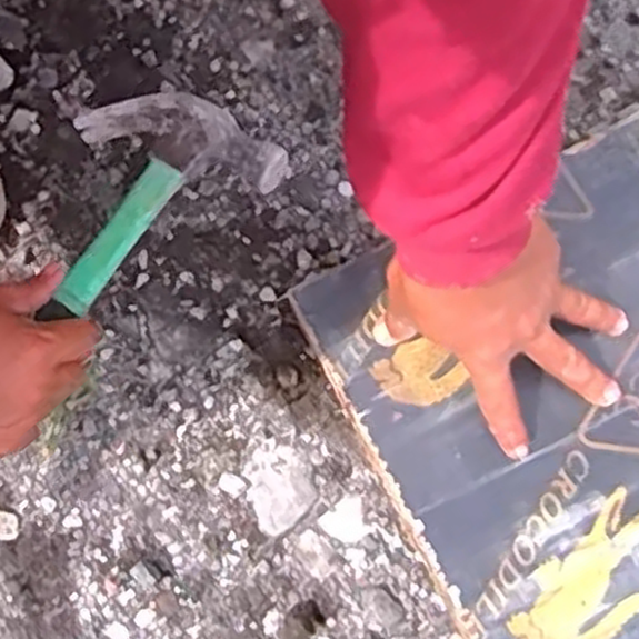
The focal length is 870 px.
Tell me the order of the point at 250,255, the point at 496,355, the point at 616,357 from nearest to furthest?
1. the point at 496,355
2. the point at 616,357
3. the point at 250,255

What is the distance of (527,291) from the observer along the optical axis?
45.2 cm

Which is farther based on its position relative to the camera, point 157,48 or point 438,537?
point 157,48

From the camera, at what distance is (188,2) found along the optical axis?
0.650 meters

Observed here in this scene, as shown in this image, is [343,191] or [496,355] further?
[343,191]

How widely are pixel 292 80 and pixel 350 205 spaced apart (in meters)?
0.103

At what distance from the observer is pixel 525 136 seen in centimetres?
34.7

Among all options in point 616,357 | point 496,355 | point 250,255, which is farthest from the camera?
point 250,255

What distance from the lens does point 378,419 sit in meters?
0.524

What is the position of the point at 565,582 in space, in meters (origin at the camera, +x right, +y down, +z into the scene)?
(0.138, 0.149, 0.498)

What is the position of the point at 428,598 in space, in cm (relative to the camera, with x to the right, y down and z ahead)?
(6.9, 17.9, 55.9)

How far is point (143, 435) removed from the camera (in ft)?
1.936

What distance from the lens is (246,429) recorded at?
588mm

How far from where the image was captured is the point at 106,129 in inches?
22.57

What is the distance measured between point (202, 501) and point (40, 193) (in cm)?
25.5

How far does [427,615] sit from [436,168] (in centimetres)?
31.9

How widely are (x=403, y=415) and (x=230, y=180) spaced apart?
21.6 cm

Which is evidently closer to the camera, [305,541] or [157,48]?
[305,541]

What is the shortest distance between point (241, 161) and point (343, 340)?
0.132m

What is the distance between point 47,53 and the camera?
25.63 inches

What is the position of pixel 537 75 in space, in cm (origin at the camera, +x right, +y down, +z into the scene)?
(7.7, -8.7, 32.1)

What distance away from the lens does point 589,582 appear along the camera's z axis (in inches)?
19.61
